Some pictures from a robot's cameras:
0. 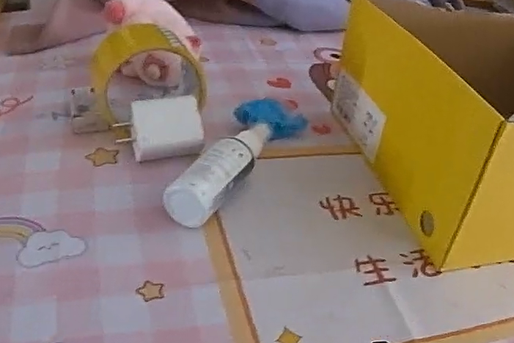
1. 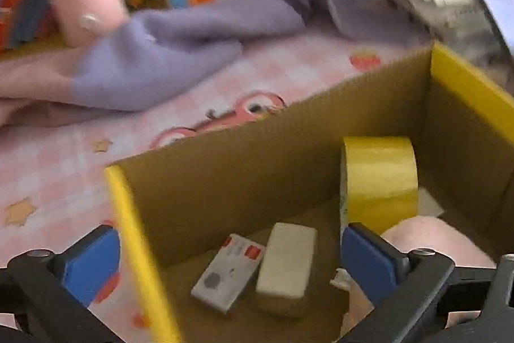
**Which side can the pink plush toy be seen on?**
right

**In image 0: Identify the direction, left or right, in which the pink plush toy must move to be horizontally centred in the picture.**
right

